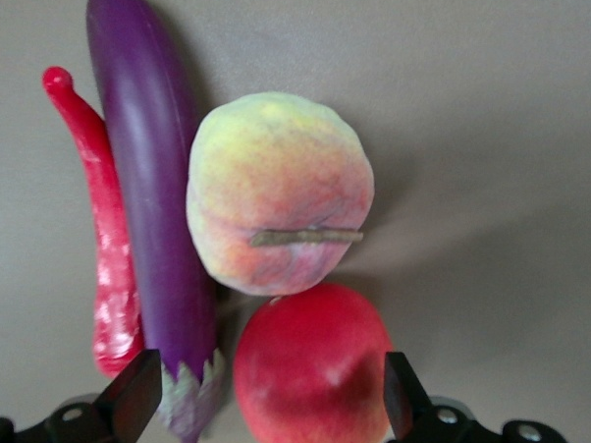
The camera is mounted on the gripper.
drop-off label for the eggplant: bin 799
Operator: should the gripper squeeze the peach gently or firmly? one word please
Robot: gently
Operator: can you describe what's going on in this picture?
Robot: a few pieces of produce, possibly fake, are grouped together on a plain grey surface. there's a long red pepper, a purple eggplant, a peach-like fruit with a brown stem and a round red fruit. two black gripper fingers poke in from the bottom edge.
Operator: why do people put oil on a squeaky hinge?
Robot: oil cuts the friction between the rubbing metal parts, so the hinge moves smoothly and quietly.
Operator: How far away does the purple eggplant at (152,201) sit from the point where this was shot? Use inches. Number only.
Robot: 6.5
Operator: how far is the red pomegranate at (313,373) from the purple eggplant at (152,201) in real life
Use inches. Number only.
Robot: 3.9
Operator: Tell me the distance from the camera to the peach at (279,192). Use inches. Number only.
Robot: 4.8
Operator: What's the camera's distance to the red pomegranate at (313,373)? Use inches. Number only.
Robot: 5.7
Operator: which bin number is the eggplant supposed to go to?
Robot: bin 799
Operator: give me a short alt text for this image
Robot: colorful produce near a black gripper
